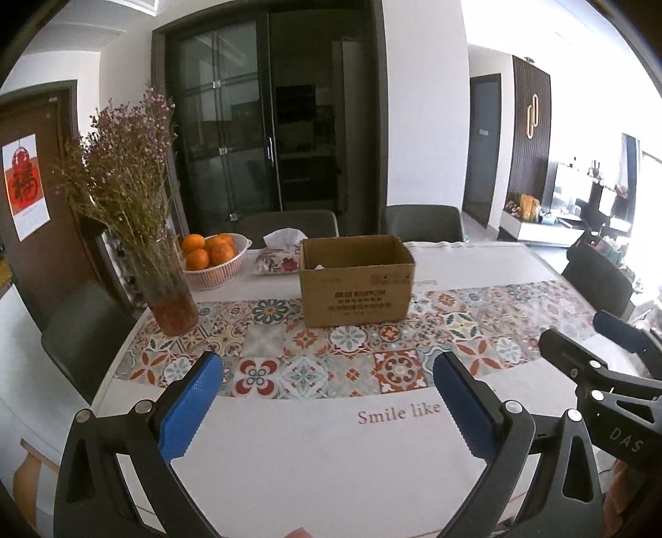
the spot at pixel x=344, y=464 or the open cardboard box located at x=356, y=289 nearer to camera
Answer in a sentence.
Comparing how far the spot at pixel x=344, y=464 and the open cardboard box located at x=356, y=289 are from the camera, the nearer is the spot at pixel x=344, y=464.
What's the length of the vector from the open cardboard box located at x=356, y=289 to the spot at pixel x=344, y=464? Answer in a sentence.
As the crow flies, the open cardboard box located at x=356, y=289 to the spot at pixel x=344, y=464 is 32.9 cm.
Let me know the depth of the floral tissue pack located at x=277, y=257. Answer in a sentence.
The picture puts the floral tissue pack located at x=277, y=257 at a depth of 74.4 cm.
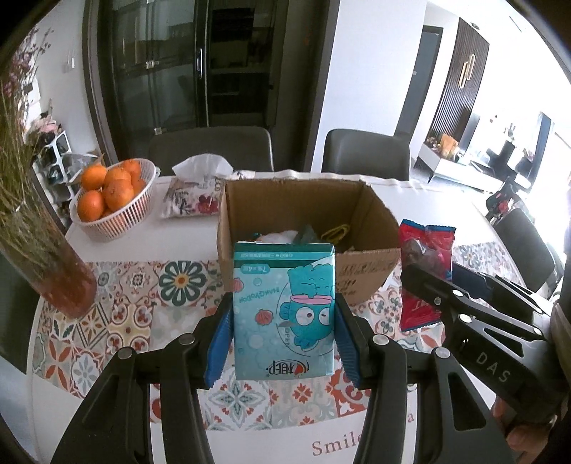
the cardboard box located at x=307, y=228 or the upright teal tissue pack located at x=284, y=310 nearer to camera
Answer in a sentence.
Comparing how far the cardboard box located at x=307, y=228 and the upright teal tissue pack located at x=284, y=310 are from the camera, the nearer is the upright teal tissue pack.
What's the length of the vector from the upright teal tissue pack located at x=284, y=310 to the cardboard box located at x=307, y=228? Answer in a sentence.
As the crow flies, the upright teal tissue pack located at x=284, y=310 to the cardboard box located at x=307, y=228 is 26.8 cm.
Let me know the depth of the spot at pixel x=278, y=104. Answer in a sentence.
The picture puts the spot at pixel x=278, y=104 at a depth of 135.5 cm.
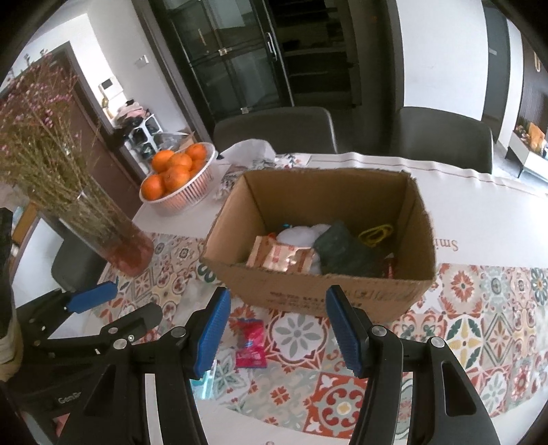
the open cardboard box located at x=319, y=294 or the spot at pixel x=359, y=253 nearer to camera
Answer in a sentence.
Comparing how far the open cardboard box located at x=319, y=294 and the spot at pixel x=359, y=253 are from the camera, the nearer is the open cardboard box located at x=319, y=294.
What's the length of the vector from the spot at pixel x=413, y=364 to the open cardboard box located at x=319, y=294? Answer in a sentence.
As the crow flies, the spot at pixel x=413, y=364 to the open cardboard box located at x=319, y=294 is 14.6 cm.
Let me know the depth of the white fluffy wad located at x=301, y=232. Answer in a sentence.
The picture puts the white fluffy wad located at x=301, y=232 at a depth of 31.3 cm.
